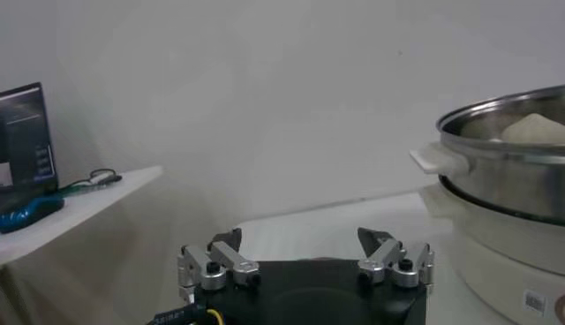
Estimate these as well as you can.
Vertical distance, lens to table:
0.317 m
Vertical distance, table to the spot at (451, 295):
0.000 m
